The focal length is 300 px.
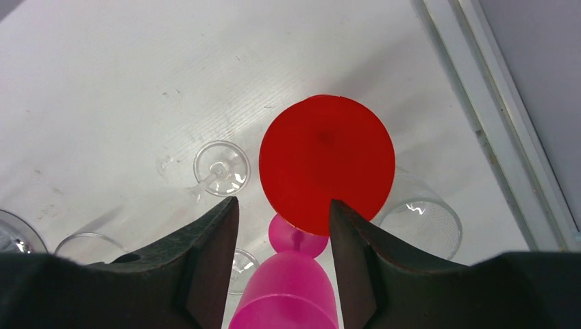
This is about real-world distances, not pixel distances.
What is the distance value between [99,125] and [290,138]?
0.30 metres

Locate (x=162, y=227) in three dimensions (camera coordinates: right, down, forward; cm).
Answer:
(-16.6, 8.4, 38.9)

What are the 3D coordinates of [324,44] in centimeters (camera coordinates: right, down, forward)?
(3.8, -12.6, 31.2)

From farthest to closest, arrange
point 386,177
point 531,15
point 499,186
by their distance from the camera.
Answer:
point 499,186 → point 531,15 → point 386,177

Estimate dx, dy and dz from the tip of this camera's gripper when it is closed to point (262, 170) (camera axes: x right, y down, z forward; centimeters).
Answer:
(-1.3, -1.4, 2.9)

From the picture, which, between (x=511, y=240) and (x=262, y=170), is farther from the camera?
(x=511, y=240)

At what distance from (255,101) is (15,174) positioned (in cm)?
33.9

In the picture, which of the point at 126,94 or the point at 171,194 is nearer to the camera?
the point at 126,94

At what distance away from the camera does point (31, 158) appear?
14.96 inches

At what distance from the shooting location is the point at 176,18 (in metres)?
0.32

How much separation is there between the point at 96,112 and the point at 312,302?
331mm

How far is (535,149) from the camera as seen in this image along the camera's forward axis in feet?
1.09

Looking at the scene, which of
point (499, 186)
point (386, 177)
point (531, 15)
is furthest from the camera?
point (499, 186)

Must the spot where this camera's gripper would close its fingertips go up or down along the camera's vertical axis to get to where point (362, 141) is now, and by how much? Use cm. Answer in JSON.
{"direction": "up", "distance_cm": 3.1}

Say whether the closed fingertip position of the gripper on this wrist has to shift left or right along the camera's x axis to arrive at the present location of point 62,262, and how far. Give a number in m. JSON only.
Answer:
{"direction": "left", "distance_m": 0.026}

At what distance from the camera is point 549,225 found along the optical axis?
0.35m

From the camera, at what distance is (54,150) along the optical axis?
0.37 m

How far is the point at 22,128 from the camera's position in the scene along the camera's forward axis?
0.37 metres

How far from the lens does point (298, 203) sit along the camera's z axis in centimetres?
18.3

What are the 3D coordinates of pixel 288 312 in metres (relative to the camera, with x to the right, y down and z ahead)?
(0.000, 0.102, 0.202)

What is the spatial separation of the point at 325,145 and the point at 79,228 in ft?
1.30

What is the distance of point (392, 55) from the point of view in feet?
1.01

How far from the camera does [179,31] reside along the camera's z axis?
0.32 m

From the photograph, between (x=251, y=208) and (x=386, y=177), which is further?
(x=251, y=208)

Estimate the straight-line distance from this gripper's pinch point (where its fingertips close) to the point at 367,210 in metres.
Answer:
0.06

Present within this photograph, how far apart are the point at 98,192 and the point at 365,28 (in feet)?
1.25

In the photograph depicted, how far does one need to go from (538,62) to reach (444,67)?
84mm
